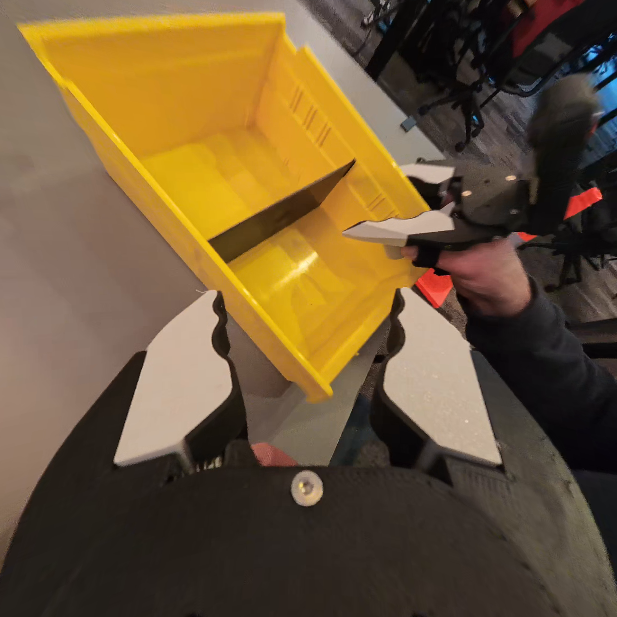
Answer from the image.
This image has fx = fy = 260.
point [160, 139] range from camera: 25.5 centimeters.
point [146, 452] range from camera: 5.9 centimeters.
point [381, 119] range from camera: 45.1 centimeters.
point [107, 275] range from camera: 22.2 centimeters.
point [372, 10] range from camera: 202.7 centimeters.
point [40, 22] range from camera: 25.2 centimeters.
